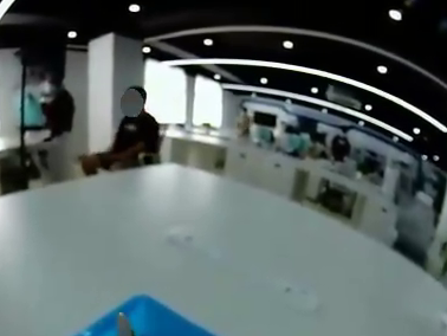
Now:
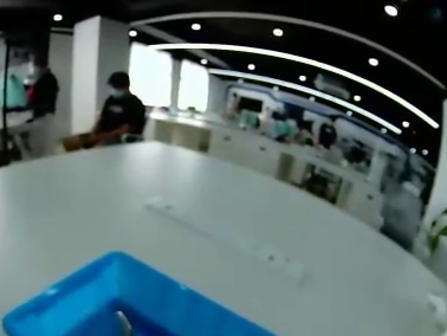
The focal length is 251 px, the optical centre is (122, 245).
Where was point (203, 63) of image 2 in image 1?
[217, 78]
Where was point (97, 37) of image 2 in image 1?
[111, 54]
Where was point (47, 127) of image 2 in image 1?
[65, 145]
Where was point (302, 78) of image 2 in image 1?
[313, 90]
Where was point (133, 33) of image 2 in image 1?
[146, 50]
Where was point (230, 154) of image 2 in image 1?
[245, 173]
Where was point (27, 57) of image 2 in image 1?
[43, 75]
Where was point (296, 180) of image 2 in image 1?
[311, 196]
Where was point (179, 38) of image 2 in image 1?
[192, 54]
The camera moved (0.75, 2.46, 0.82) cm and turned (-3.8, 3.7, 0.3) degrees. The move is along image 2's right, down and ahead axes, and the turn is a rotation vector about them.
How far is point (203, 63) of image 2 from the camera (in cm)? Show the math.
Match in image 1: (217, 78)
Lens distortion: too large to triangulate
Depth by eye ≈ 441.3 cm
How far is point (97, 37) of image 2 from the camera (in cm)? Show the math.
Match in image 1: (111, 54)
Lens distortion: too large to triangulate
Depth by eye ≈ 258.2 cm
